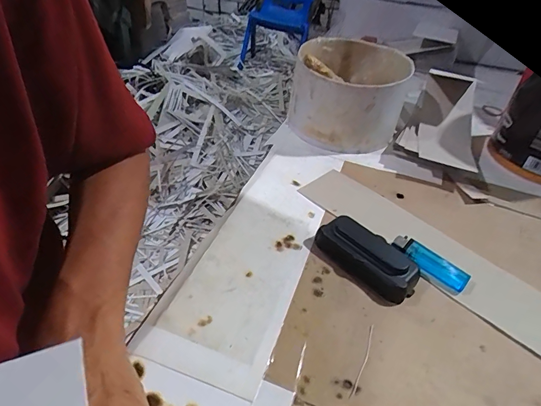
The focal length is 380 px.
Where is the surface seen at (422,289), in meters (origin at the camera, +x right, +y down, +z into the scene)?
(0.154, 0.088, 0.381)

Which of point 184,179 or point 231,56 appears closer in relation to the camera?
point 184,179

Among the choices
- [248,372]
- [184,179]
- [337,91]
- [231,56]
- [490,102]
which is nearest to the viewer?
[248,372]

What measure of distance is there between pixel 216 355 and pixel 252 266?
0.097 meters

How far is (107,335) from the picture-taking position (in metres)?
0.273

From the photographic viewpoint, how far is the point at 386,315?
0.353m

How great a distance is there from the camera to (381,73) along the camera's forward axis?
61.1cm

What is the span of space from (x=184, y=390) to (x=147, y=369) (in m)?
0.034

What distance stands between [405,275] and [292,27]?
98.04 inches

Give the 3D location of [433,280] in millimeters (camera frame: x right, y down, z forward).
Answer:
(169, 80, 388)

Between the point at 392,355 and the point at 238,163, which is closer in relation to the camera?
the point at 392,355

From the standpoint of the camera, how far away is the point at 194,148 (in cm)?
153.7

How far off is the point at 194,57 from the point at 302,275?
69.86 inches

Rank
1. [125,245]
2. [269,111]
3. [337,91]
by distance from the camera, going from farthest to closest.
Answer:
1. [269,111]
2. [337,91]
3. [125,245]

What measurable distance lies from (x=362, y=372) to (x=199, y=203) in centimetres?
116.4

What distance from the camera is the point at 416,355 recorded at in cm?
31.9

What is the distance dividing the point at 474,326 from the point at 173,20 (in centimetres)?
212.9

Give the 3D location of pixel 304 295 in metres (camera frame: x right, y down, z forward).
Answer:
(0.032, 0.087, 0.356)

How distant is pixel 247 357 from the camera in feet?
0.996

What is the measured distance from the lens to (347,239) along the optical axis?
389 millimetres

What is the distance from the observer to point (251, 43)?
2354 millimetres

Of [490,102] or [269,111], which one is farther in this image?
[269,111]

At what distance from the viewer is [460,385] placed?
0.994ft
